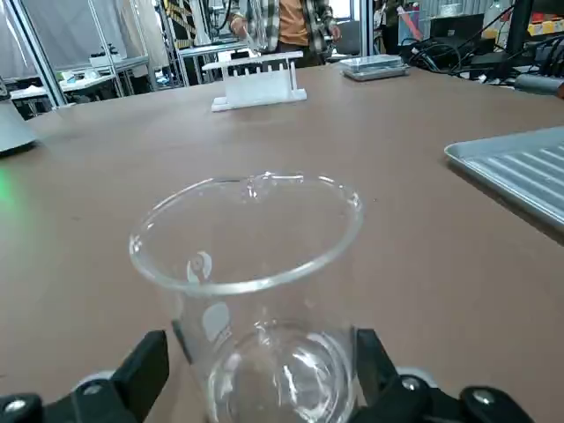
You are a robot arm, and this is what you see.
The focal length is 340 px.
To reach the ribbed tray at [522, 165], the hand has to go right.
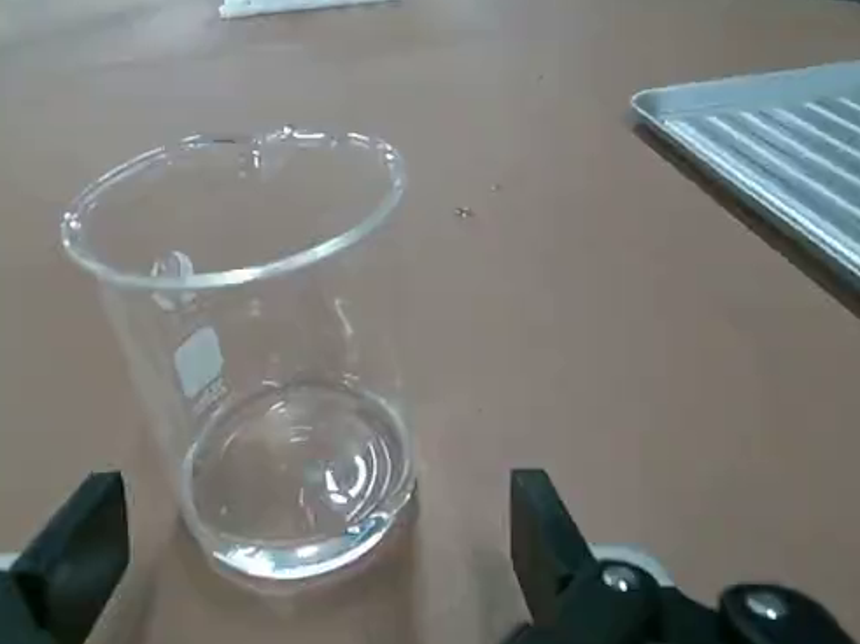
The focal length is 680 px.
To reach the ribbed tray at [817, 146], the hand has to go right.
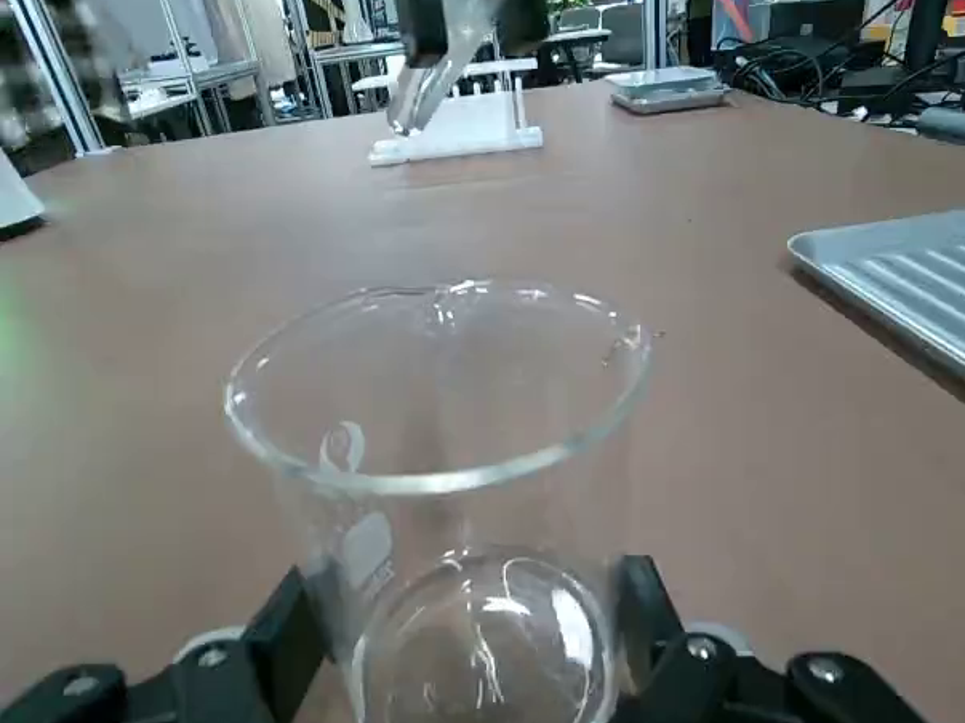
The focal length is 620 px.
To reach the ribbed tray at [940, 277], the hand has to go right.
